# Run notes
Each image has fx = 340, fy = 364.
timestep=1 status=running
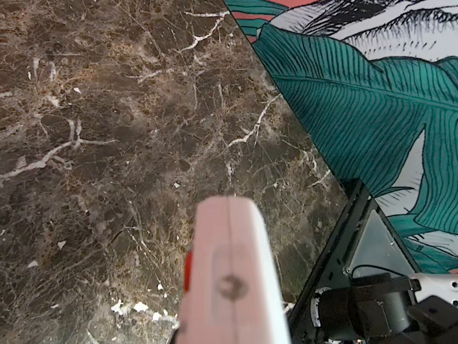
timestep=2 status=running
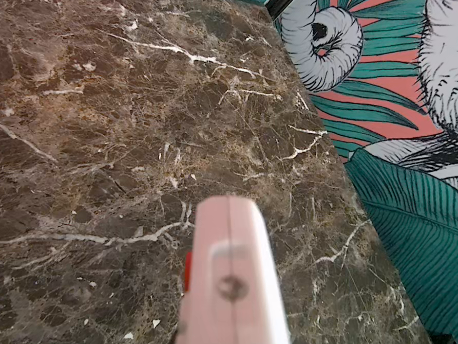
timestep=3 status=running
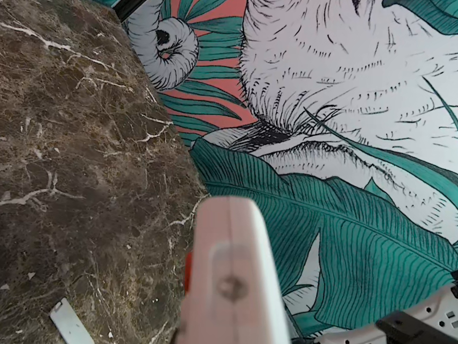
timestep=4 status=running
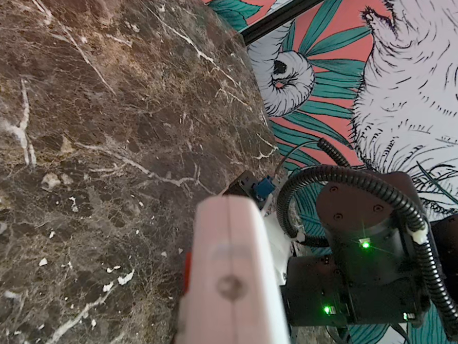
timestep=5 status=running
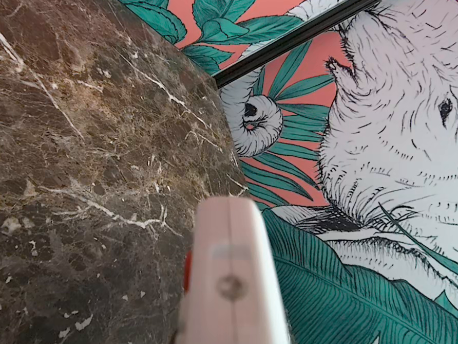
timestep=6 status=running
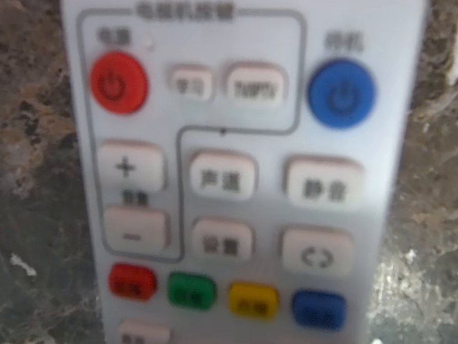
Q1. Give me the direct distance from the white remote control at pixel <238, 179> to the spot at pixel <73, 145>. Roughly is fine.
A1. 3 inches.

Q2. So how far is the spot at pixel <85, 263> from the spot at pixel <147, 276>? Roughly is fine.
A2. 2 inches.

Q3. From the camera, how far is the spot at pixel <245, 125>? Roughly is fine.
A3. 2 inches.

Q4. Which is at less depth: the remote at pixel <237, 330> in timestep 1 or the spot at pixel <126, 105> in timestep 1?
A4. The remote at pixel <237, 330> in timestep 1.

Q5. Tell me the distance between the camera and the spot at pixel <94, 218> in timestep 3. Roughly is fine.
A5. 18 inches.

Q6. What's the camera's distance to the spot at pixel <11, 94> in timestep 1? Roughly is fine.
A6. 14 inches.

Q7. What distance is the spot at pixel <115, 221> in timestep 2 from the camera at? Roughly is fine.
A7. 14 inches.

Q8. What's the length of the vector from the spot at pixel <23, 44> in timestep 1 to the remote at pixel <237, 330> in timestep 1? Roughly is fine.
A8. 16 inches.

